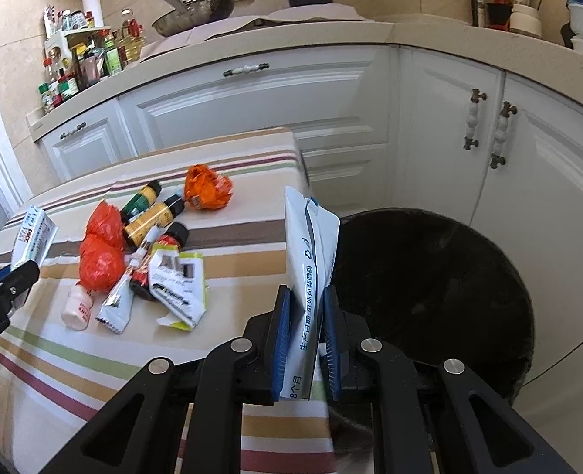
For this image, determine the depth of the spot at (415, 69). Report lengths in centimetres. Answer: Looks like 52.8 cm.
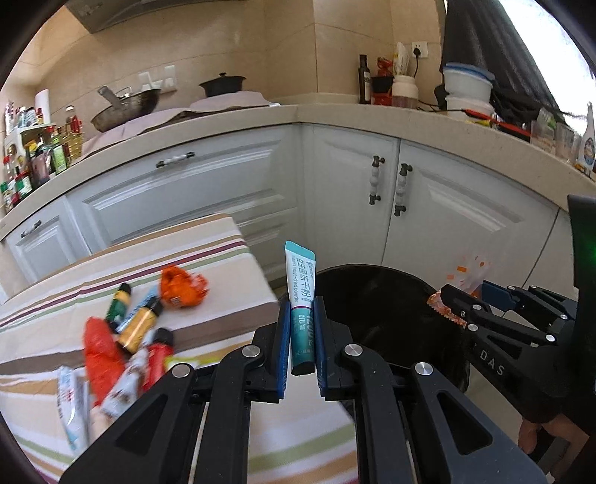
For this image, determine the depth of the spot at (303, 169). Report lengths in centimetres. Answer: Looks like 78.6 cm.
